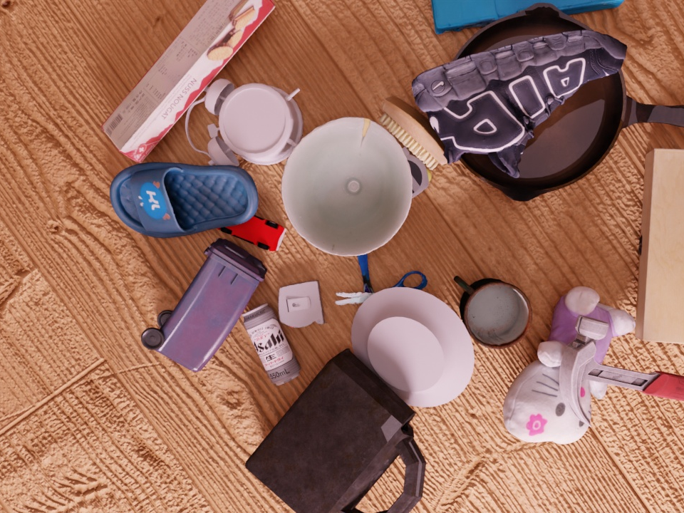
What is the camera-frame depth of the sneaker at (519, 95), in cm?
78.2
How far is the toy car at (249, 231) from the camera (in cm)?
88.7
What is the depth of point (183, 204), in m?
0.829
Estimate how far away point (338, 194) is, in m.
0.822
